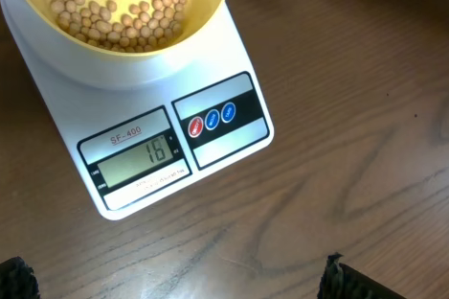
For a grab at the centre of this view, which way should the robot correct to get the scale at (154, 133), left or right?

Left.

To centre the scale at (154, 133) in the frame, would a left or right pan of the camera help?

Left.

